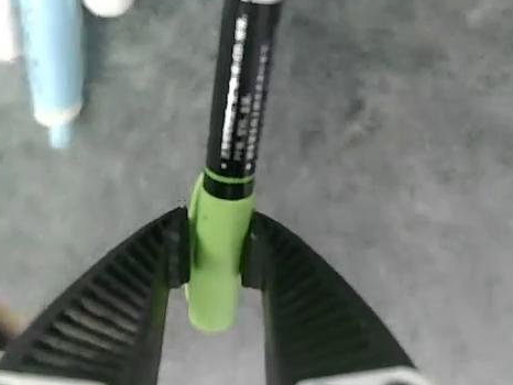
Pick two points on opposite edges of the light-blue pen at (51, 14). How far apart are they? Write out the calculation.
Real size ≈ 1.2 cm
Edge pixels: (21, 17), (80, 12)
Apparent size = √((80 − 21)² + (17 − 12)²) = 59 px
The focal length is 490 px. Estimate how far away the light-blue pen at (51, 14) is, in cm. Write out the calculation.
Distance = focal length × real size / apparent size = 490 × 1.2 / 59 = 10.0 cm
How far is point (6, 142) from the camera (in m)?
0.142
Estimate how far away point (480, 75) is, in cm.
11.3
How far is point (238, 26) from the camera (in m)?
0.092
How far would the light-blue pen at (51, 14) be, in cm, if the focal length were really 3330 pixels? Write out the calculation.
Distance = focal length × real size / apparent size = 3330 × 1.2 / 59 = 67.7 cm
